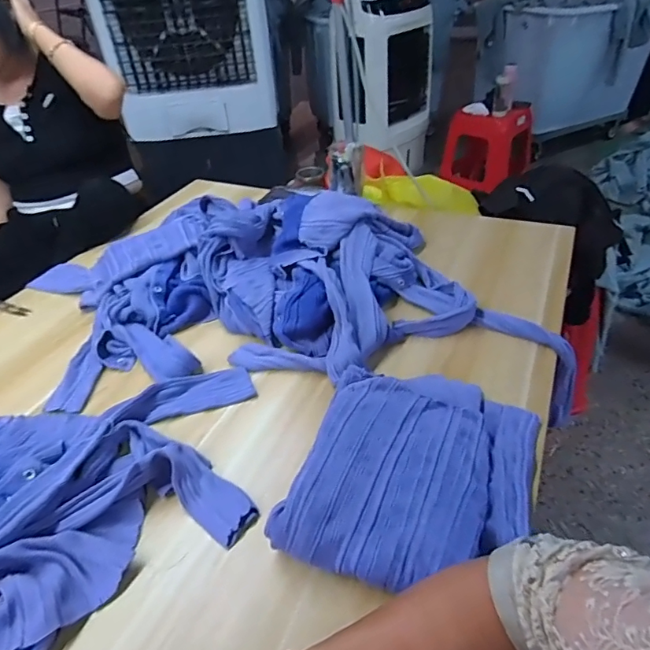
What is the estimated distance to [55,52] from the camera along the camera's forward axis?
1064 millimetres

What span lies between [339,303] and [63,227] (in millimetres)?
882

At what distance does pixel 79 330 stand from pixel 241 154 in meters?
1.843

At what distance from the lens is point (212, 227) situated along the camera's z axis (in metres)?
0.869

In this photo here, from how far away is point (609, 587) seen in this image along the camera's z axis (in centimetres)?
30.1

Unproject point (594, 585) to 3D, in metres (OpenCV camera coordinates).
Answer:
(0.175, 0.169, 0.310)

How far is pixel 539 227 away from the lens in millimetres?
949

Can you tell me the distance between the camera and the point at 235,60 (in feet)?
7.150

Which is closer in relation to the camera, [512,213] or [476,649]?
[476,649]

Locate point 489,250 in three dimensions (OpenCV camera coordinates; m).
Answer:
(0.348, -0.157, 1.009)

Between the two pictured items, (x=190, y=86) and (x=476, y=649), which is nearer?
(x=476, y=649)

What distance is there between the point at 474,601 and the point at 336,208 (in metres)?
0.694

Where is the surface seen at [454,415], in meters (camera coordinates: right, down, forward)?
(0.166, 0.116, 0.614)

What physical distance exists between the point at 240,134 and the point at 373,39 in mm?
754

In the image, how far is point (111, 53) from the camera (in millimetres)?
2104

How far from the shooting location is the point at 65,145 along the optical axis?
1.230 metres

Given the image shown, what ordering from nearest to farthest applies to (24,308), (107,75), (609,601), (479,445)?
(609,601)
(479,445)
(24,308)
(107,75)

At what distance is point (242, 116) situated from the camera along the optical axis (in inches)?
90.91

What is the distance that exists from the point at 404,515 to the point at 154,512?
29.3 cm

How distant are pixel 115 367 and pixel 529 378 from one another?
2.089 ft

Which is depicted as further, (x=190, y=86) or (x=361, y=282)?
(x=190, y=86)

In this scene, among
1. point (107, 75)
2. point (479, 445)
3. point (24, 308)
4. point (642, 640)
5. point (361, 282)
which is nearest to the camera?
point (642, 640)

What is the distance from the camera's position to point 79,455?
0.577 m
